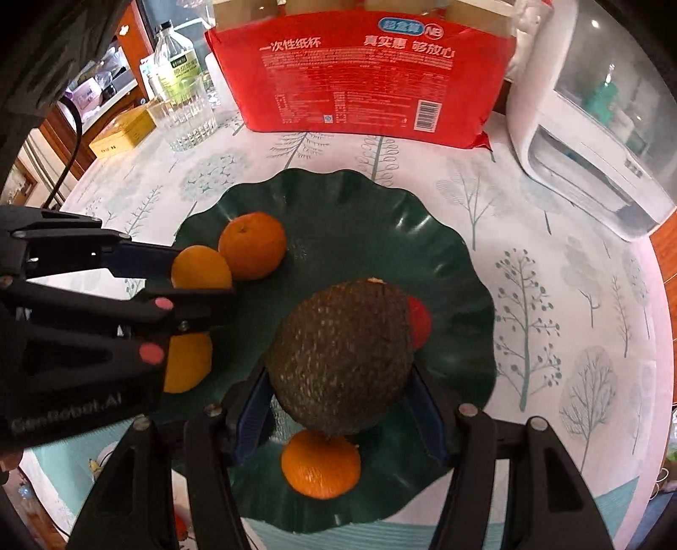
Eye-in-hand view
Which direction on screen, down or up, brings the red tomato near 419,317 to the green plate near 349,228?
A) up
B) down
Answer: A
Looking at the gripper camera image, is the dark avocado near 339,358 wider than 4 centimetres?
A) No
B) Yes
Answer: B
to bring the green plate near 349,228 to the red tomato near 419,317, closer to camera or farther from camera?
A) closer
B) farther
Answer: A
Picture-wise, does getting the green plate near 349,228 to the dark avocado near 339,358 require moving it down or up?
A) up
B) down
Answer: B
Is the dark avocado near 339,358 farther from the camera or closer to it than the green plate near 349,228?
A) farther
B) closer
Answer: B
